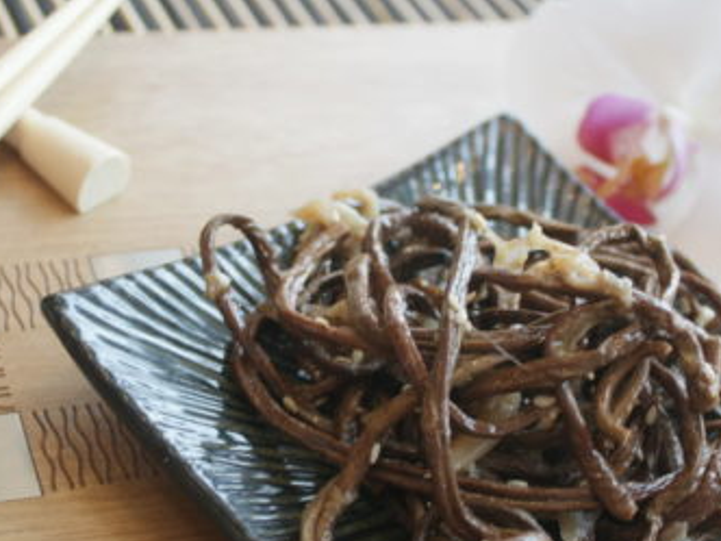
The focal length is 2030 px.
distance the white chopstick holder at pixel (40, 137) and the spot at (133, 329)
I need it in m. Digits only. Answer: 0.064
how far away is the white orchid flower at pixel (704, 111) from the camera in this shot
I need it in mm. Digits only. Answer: 436
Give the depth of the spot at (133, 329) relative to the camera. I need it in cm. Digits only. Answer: 34.4
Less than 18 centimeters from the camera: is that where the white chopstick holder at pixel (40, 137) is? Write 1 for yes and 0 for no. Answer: 0
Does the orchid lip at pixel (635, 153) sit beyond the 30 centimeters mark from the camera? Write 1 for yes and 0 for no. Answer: 1
